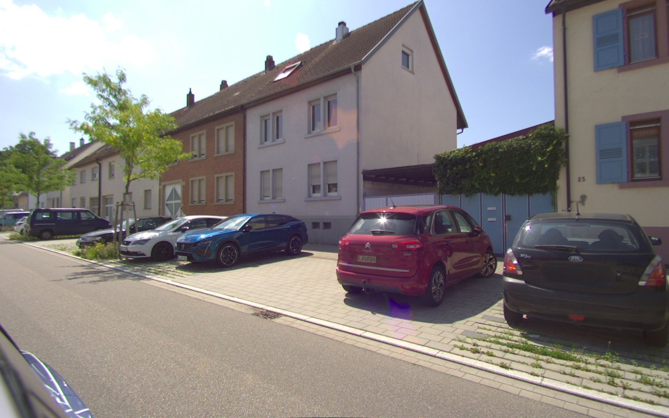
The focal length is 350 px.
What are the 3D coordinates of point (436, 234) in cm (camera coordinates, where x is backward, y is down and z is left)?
(-577, 43, -177)

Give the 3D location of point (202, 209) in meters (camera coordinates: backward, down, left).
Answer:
(-22.25, 0.11, 8.13)

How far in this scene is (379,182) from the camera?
49.1ft

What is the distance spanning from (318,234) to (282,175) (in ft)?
12.9

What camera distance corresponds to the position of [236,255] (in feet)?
33.0

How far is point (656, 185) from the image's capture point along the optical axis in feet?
27.8

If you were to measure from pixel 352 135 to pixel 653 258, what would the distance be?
11.7 meters

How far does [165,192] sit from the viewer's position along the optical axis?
1036 inches

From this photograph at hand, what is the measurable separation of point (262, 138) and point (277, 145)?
1.53m

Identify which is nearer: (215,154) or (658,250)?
(658,250)

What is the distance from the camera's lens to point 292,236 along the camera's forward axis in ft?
39.5

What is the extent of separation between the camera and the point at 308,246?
48.1 feet

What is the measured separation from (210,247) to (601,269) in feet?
27.5

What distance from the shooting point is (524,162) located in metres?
10.3

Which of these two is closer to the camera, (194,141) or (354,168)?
(354,168)

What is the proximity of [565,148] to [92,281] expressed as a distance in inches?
493

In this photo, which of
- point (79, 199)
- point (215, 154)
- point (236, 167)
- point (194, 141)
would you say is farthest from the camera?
point (79, 199)

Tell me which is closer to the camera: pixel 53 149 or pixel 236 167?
pixel 236 167

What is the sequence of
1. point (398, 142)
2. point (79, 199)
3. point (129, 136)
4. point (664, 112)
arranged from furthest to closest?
point (79, 199) > point (398, 142) > point (129, 136) > point (664, 112)

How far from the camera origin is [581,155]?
945 cm

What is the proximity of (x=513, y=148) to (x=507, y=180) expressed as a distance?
37.2 inches

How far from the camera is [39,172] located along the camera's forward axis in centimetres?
2397

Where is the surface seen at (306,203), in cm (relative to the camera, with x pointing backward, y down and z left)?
(-1620, -17, 104)
